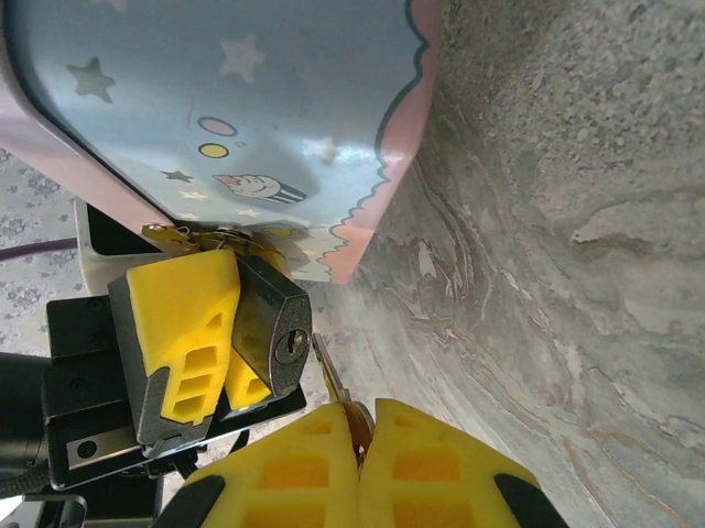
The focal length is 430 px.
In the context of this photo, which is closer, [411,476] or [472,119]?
[411,476]

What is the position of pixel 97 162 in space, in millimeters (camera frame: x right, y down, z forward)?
(-50, -20, 83)

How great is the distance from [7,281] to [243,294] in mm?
779

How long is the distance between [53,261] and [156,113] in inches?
31.05

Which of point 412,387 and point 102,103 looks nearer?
point 102,103

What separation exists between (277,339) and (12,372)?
0.172 m

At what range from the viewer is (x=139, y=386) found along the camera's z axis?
0.131 m

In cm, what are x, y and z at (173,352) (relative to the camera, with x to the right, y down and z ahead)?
(-5.1, 2.5, 12.2)

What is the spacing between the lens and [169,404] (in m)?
0.137

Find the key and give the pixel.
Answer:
[328, 376]

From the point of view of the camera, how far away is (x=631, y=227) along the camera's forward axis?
0.086m

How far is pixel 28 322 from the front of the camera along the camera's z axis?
0.699 metres

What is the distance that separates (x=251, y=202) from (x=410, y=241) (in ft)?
0.453

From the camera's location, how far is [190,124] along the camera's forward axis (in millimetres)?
69

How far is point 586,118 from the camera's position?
0.302 ft

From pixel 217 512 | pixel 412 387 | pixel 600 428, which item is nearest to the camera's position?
pixel 217 512

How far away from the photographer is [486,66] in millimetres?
126

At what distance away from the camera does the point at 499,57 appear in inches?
4.68
